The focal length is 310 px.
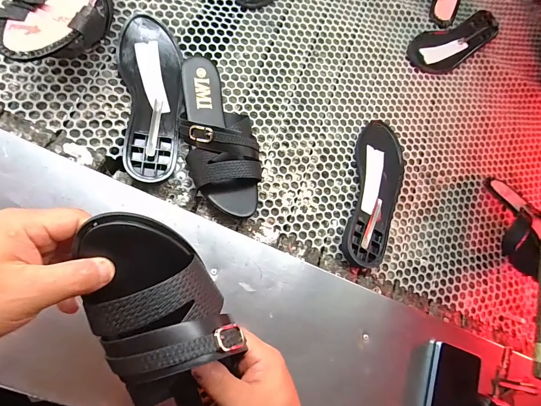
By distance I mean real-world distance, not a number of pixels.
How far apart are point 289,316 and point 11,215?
1.022ft

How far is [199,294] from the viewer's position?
226 millimetres

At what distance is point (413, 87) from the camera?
583 millimetres

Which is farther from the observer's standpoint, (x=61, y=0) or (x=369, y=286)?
(x=369, y=286)

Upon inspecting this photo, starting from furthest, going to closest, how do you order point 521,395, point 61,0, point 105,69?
1. point 521,395
2. point 105,69
3. point 61,0

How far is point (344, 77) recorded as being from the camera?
54.2cm

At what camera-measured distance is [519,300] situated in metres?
0.524

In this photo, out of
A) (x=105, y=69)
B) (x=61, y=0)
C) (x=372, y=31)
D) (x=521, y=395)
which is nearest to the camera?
(x=61, y=0)

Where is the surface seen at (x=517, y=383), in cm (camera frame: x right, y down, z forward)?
(37.3, 27.3, 46.9)

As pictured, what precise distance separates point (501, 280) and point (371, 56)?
45.0 centimetres

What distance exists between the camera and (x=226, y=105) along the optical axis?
459 millimetres

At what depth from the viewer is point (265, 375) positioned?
0.264 meters

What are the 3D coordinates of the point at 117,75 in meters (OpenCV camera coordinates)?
(-0.215, -0.179, 0.425)

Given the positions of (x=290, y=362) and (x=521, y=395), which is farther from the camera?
(x=521, y=395)

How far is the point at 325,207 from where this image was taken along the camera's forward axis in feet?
1.548

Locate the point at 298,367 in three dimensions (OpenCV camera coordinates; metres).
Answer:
(0.034, 0.208, 0.380)

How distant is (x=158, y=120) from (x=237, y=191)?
0.468 ft

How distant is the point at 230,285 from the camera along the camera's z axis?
38.0cm

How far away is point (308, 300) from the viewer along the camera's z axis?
40.7 cm

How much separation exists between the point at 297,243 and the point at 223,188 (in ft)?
0.439

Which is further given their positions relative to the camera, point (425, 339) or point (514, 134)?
point (514, 134)

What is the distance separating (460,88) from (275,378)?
2.068ft

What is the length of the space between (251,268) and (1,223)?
262mm
